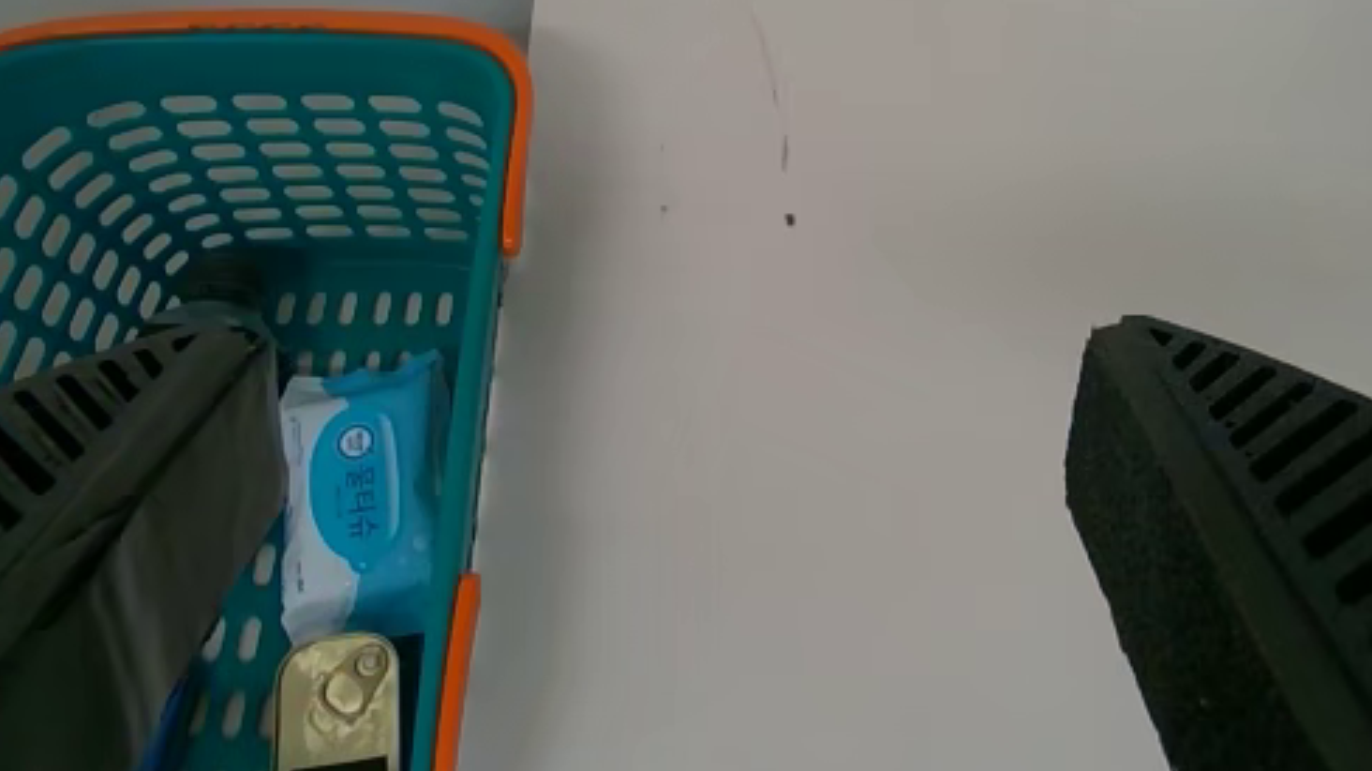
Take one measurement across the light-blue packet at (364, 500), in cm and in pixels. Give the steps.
Actual size ≈ 13.0 cm
Edge pixels: (364, 372), (364, 628)
Size in the image = 628 − 372 = 256 px
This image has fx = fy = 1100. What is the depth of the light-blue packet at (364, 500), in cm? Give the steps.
Depth = focal length × actual size ÷ size in the image = 1100 × 13.0 ÷ 256 = 55.9 cm
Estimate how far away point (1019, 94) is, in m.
0.534
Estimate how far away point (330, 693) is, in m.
0.491
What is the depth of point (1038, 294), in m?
0.486
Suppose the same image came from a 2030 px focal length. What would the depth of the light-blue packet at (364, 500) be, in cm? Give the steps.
Depth = focal length × actual size ÷ size in the image = 2030 × 13.0 ÷ 256 = 103.1 cm
